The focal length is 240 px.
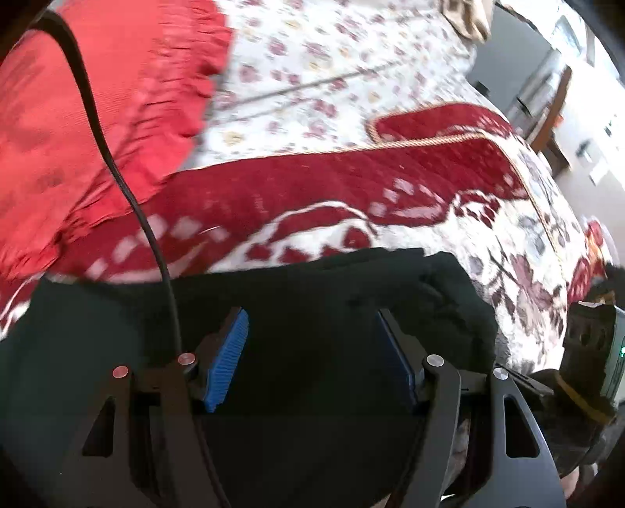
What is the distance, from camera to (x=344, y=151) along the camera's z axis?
0.918 feet

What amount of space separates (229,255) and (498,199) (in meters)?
0.393

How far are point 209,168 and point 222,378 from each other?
205 millimetres

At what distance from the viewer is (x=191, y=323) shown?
12.7 cm

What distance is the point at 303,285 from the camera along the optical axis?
0.149 m

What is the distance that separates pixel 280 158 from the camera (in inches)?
9.61

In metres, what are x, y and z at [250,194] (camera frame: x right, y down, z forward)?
(-0.052, -0.054, 0.202)

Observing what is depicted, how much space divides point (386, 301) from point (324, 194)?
118 mm

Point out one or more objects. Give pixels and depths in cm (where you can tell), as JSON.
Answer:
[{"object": "black cable", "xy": [116, 168]}, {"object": "pants", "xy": [313, 313], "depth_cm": 14.1}]

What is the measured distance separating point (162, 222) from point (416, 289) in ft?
0.656

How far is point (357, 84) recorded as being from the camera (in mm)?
326

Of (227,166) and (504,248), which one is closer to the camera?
(227,166)

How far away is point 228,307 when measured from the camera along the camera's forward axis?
0.447 feet

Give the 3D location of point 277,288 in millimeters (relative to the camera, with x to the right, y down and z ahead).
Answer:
(-19, 20, 146)

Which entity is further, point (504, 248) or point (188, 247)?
point (504, 248)

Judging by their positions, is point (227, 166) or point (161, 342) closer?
point (161, 342)

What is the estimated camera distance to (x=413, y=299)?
6.09 inches

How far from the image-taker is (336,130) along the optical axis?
1.160 ft
